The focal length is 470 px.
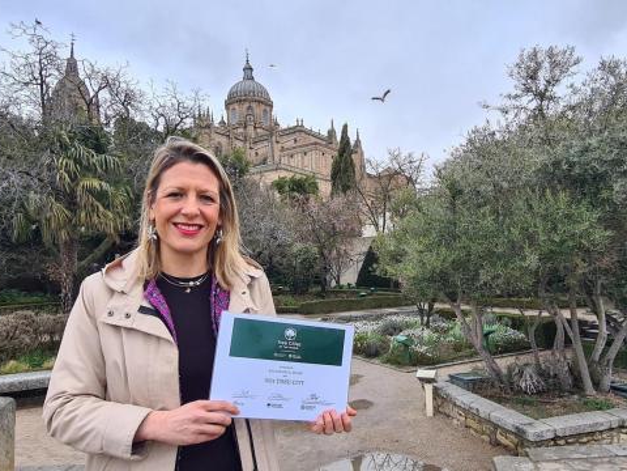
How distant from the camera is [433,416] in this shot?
23.4 ft

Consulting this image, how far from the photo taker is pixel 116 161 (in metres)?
13.1

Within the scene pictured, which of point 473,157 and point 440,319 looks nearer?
point 473,157

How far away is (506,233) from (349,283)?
27.7 metres

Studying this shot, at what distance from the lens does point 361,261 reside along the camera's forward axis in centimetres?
3229

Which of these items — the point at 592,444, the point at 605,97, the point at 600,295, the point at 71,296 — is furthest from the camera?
the point at 71,296

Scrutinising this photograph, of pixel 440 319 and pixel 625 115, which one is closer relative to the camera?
pixel 625 115

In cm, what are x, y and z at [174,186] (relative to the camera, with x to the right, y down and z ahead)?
(-47, -17, 164)

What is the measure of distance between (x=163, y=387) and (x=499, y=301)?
1585cm

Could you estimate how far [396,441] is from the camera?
618 cm

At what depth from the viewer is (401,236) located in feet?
24.9

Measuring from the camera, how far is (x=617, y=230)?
19.1 ft

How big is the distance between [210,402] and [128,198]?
14.1 metres

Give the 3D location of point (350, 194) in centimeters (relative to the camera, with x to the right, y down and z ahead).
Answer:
(268, -294, 3372)

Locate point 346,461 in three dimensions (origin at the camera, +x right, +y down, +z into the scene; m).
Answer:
(0.40, 2.66, 5.57)

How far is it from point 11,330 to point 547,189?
9782mm

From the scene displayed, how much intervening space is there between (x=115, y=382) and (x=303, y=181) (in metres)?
49.1

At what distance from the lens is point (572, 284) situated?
600 cm

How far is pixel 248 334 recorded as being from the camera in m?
1.54

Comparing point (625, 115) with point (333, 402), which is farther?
point (625, 115)

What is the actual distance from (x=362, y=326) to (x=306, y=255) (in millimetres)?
9877

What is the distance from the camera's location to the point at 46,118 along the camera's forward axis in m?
13.7

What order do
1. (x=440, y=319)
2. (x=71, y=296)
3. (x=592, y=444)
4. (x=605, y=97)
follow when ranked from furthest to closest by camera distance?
(x=440, y=319) > (x=71, y=296) > (x=605, y=97) > (x=592, y=444)
